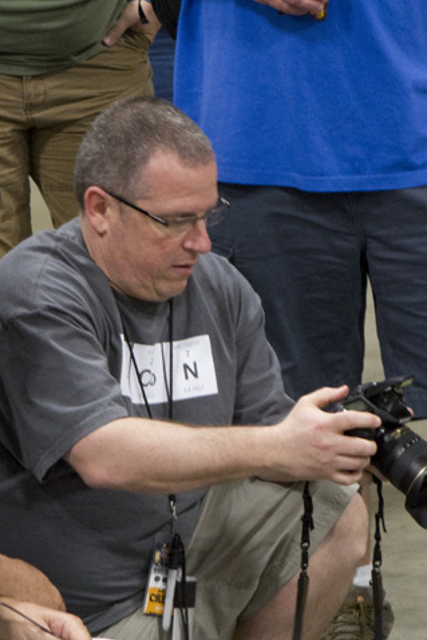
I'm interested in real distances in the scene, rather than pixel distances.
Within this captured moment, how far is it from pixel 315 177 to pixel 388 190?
11 cm

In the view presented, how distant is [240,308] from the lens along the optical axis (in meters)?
4.46

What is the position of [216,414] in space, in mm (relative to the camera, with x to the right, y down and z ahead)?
(4, 128, 4322)

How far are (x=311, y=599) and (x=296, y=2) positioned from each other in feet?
2.87

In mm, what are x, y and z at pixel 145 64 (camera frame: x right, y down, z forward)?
(-147, -550, 6855)

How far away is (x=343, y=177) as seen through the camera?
477cm

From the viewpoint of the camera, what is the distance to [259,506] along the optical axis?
441 centimetres

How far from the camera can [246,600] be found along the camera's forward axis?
4421mm

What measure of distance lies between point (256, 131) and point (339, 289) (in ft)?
0.94

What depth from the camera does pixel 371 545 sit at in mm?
5847

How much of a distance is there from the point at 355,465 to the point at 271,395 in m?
0.61

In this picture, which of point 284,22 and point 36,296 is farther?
point 284,22

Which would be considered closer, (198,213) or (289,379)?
(198,213)

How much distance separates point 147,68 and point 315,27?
215 cm

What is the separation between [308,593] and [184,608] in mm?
282

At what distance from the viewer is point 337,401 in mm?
3910

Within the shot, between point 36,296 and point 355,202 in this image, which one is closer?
point 36,296

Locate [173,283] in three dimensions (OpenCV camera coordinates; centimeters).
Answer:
(-5, -5, 414)

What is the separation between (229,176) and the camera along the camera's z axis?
4.89 meters

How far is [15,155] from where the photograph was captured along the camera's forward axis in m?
6.45

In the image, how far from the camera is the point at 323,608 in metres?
4.47
